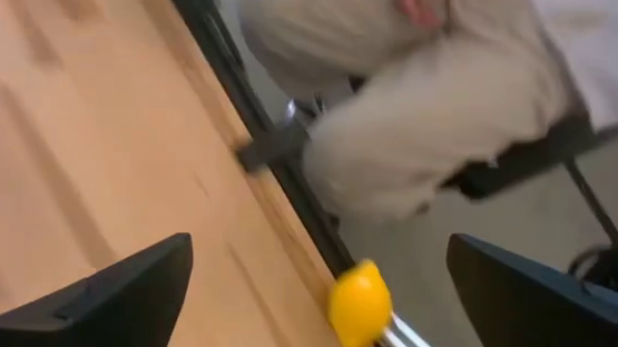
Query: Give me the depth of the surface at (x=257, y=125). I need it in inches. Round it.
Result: 11 inches, roughly.
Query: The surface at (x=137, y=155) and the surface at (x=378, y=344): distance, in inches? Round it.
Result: Roughly 9 inches in a straight line.
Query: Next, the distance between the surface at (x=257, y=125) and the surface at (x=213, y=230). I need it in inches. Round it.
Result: About 4 inches, straight-line.
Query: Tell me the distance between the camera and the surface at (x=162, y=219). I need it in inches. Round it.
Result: Close to 10 inches.
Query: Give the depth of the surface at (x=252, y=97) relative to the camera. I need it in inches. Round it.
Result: About 12 inches from the camera.
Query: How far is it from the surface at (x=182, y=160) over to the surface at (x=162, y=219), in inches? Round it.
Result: About 2 inches, straight-line.
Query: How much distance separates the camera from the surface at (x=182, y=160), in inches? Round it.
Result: Around 10 inches.
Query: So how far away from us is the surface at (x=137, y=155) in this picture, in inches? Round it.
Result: I'd say 10 inches.
